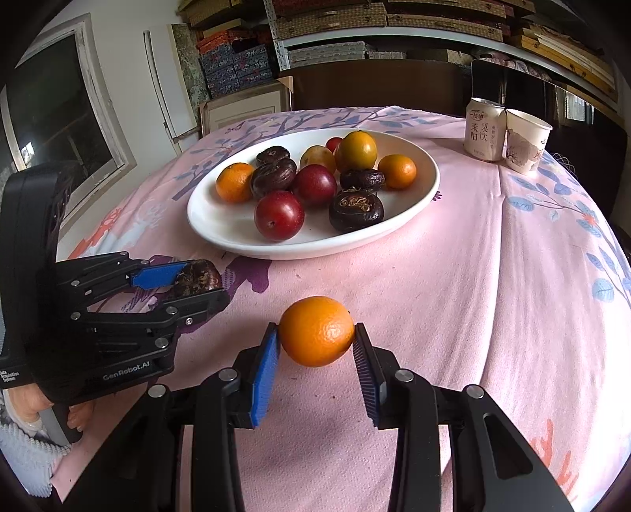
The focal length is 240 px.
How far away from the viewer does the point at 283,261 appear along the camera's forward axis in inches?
7.58

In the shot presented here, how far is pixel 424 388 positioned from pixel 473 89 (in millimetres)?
1122

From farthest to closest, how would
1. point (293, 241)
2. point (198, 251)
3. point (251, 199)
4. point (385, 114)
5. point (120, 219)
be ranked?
point (385, 114)
point (120, 219)
point (251, 199)
point (198, 251)
point (293, 241)

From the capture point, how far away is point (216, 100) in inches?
43.72

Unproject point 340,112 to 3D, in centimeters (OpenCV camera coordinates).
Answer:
(5.4, -37.0, 48.6)

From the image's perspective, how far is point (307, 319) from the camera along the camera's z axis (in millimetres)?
107

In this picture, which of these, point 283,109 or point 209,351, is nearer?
point 209,351

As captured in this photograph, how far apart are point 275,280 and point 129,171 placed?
54.52 inches

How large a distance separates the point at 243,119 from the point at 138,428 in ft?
4.756

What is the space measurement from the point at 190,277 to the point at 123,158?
141.0 cm

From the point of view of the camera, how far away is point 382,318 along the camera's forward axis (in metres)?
0.146

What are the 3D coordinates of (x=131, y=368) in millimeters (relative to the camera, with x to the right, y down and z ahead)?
(-85, 46, 80)

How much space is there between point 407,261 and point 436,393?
11.7 centimetres

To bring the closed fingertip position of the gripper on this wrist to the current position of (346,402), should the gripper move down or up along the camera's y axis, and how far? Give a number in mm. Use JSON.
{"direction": "down", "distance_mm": 34}

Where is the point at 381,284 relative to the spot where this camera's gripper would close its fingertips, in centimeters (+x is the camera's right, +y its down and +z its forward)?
(4.2, -2.5, 3.4)

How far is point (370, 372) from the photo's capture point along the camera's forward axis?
0.256ft

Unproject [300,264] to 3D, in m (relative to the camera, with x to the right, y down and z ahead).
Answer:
(-0.013, -0.003, 0.188)

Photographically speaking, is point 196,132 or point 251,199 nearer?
point 251,199

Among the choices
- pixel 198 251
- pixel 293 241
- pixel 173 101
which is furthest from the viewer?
pixel 173 101

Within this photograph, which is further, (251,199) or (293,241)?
(251,199)

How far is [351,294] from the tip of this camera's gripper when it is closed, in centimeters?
4.4

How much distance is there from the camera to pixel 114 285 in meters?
0.135

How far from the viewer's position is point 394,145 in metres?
0.260

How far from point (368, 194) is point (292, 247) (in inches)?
3.19

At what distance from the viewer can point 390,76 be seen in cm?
79.8

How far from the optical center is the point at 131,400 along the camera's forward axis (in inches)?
4.75

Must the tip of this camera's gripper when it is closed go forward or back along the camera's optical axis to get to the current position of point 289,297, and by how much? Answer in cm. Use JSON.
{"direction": "forward", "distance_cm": 4.0}
